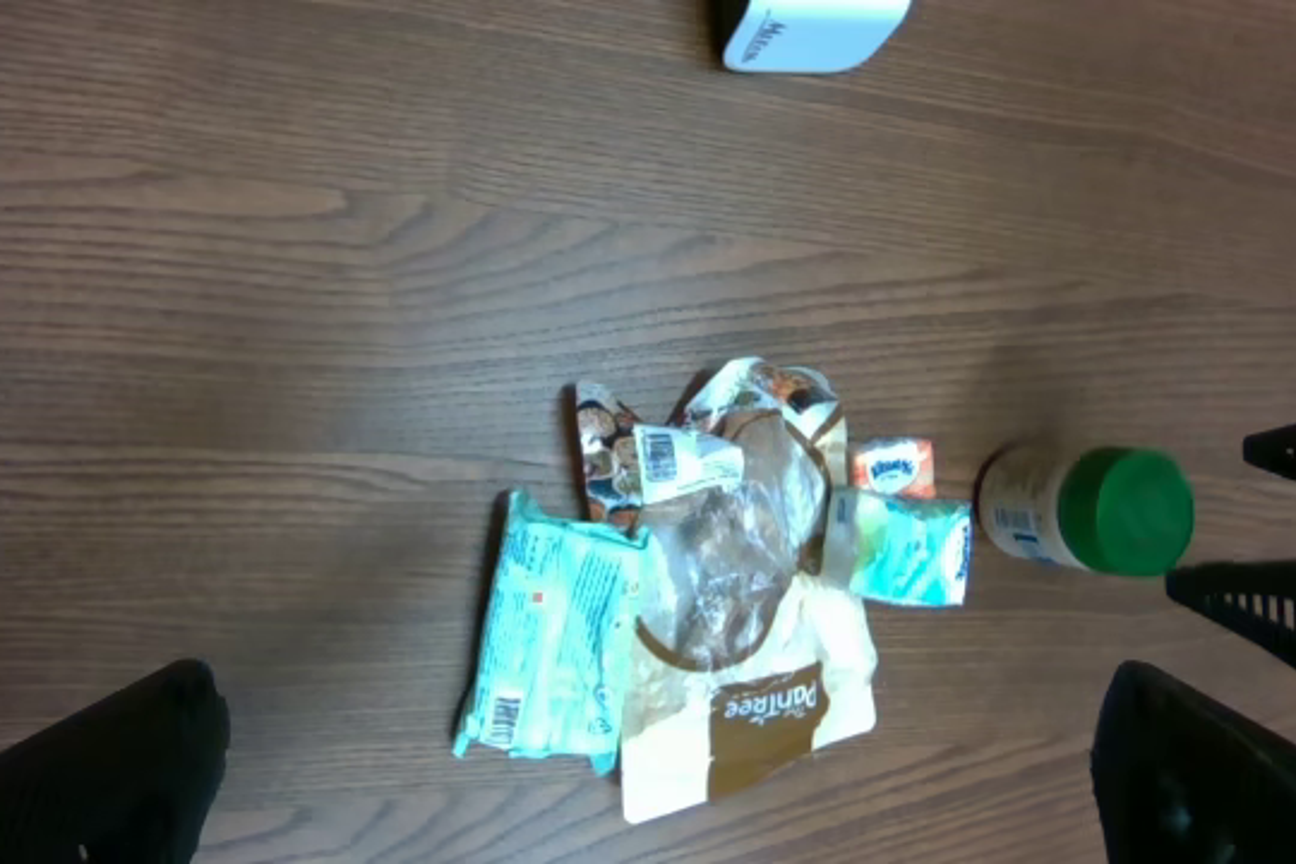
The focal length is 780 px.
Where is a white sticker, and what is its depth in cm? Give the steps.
Pixel: (692, 459)
Edges: (640, 465), (740, 453)
Span in the image = sqrt((740 - 640)^2 + (465 - 453)^2) = 101 px
Actual span: about 4.8 cm
Depth = focal length * actual span / span in the image = 780 * 4.8 / 101 = 37.1 cm
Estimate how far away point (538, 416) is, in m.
0.386
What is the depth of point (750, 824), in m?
0.416
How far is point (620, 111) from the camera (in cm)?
40.0
